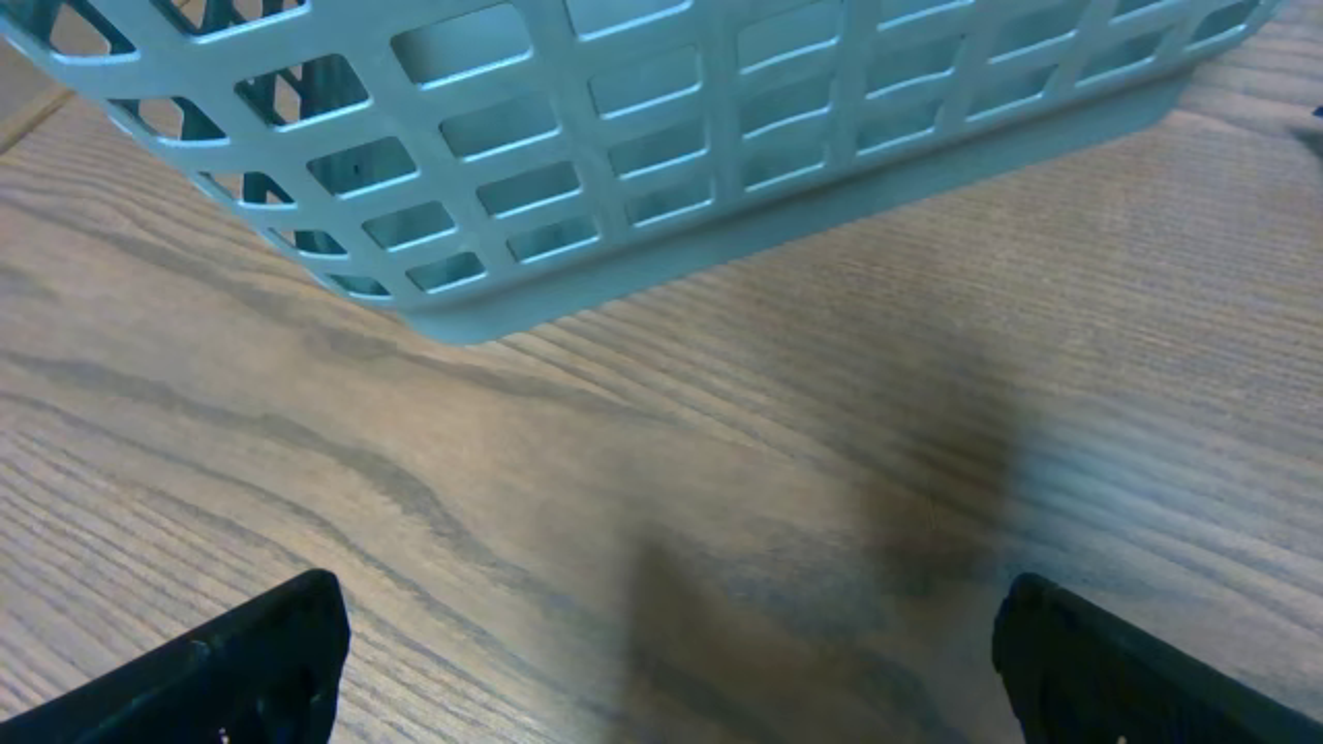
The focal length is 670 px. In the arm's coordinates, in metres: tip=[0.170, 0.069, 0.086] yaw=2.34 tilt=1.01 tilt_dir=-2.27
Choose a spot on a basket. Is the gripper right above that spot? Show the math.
Basket: pixel (503, 158)
Where the gripper would land: (716, 689)
Error right in the picture ≈ -0.041 m
Error up in the picture ≈ 0.108 m
Picture right, in the arm's axes = (cos(yaw), sin(yaw)) = (cos(2.34), sin(2.34)) = (-0.696, 0.718)
Picture up, in the arm's axes = (-sin(yaw), cos(yaw)) = (-0.718, -0.696)
Move = error right * picture right + error up * picture up = -0.041 * (-0.696, 0.718) + 0.108 * (-0.718, -0.696) = (-0.049, -0.105) m
Goal = tip + move = (0.170, 0.069) + (-0.049, -0.105) = (0.121, -0.036) m
Length of the move = sqrt((-0.049)^2 + (-0.105)^2) = 0.116 m
Lined up (within 0.02 m)? 0.116 >= 0.02, so no
